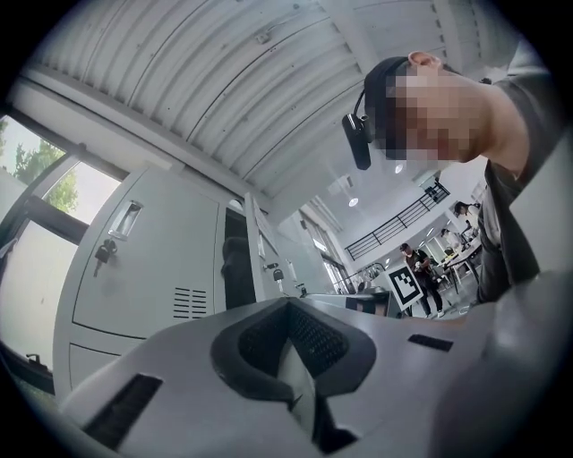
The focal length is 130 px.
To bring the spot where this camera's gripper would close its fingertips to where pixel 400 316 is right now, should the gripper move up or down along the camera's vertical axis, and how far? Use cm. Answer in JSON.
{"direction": "down", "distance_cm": 6.7}

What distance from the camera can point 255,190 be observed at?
159.7cm

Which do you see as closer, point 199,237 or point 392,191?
point 199,237

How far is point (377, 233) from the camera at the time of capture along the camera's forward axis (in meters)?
5.40

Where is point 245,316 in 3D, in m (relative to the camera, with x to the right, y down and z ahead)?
(-0.025, 0.055, 0.076)

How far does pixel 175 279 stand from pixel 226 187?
129.4cm

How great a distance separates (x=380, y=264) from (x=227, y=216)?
7.922ft

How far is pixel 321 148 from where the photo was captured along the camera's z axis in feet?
4.66

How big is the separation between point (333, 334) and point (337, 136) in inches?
71.01

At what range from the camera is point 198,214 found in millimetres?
363

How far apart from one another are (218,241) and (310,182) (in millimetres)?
1449

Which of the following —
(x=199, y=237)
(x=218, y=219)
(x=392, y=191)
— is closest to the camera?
(x=199, y=237)

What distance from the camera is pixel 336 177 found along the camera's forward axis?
1.49m

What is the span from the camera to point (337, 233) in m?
6.30

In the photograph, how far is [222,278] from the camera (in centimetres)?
31.4

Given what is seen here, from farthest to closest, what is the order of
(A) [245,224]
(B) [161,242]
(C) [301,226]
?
1. (C) [301,226]
2. (A) [245,224]
3. (B) [161,242]

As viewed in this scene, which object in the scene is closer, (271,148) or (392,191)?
(271,148)

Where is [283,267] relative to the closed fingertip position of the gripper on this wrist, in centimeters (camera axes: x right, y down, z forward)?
(-1.6, 10.1, 44.6)

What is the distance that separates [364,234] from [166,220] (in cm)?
654.2

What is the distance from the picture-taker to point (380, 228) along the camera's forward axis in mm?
5347

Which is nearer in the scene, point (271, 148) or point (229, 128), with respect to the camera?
point (229, 128)

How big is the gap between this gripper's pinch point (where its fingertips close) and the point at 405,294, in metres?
0.18

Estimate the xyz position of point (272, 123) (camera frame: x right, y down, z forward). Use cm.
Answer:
(-12.2, -103.6, 111.4)

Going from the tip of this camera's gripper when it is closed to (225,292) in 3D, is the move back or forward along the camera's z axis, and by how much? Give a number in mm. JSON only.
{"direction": "forward", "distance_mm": 186}

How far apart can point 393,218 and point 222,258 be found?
6.79 metres

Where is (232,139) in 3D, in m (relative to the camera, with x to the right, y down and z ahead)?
(-0.518, -0.896, 1.132)

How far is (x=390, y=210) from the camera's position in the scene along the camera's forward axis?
16.675 ft
